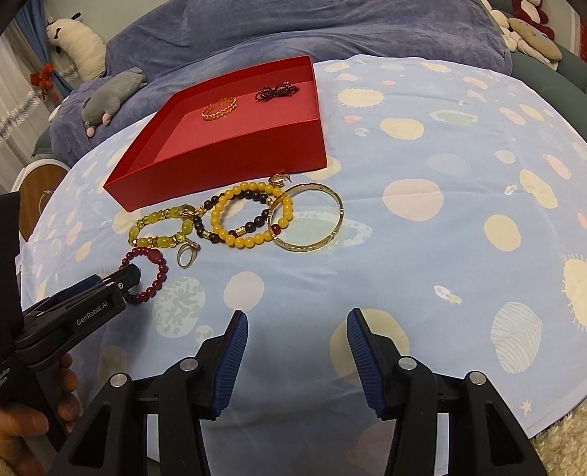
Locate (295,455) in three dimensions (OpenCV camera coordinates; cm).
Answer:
(0.1, 11.7, 9.6)

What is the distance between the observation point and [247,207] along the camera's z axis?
0.21m

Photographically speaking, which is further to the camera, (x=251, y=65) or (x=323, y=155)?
(x=251, y=65)

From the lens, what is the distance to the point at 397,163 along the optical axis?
0.20 m

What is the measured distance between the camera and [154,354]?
0.15 metres

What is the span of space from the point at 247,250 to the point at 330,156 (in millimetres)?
116

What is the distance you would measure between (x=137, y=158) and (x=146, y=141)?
0.04 metres

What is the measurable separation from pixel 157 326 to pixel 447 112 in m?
0.38

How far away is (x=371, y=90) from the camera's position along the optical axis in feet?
0.96

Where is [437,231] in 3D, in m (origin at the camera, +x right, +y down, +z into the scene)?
(0.101, -0.006, 0.154)

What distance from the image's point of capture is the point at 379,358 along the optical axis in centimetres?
7.7

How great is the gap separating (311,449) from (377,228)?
14.7cm

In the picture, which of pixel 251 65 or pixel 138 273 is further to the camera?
pixel 251 65

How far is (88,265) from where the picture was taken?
0.23 metres

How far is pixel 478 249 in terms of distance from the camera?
5.47 inches

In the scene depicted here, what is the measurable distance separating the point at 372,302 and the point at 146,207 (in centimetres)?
25.4

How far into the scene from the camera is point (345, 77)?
13.18 inches

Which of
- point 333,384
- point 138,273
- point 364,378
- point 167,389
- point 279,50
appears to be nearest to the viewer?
point 167,389

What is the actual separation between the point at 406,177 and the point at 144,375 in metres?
0.26

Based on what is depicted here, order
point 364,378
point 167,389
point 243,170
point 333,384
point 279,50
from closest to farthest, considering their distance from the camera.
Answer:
1. point 167,389
2. point 364,378
3. point 333,384
4. point 243,170
5. point 279,50

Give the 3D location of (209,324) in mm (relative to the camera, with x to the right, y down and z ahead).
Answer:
(-57, 58, 153)

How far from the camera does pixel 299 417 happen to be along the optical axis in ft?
0.36

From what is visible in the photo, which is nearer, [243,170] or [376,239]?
[376,239]
